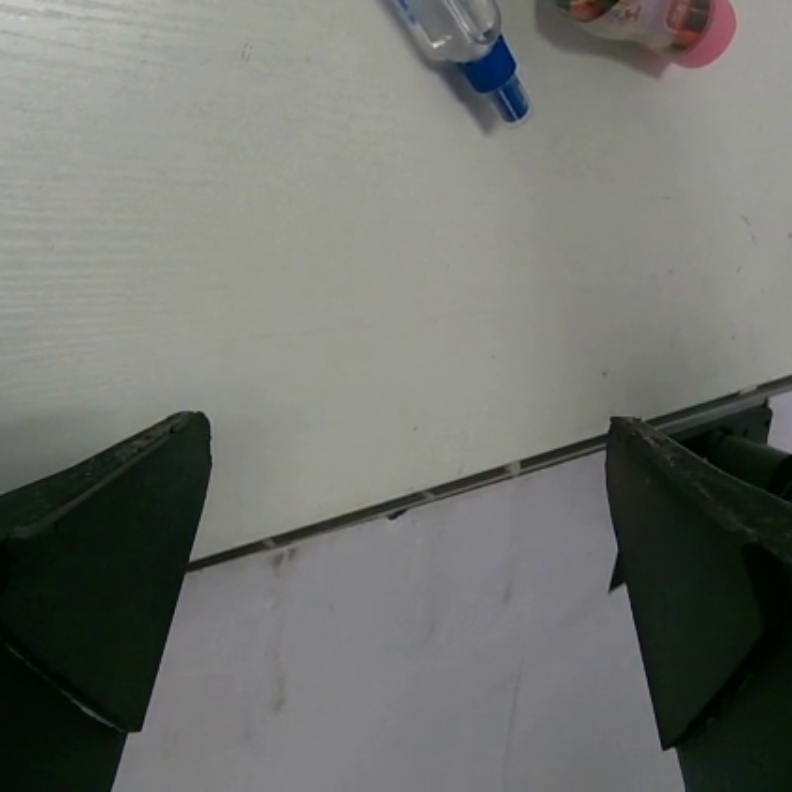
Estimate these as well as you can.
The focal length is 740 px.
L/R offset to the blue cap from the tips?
2.9 cm right
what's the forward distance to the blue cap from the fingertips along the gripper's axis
21.6 cm
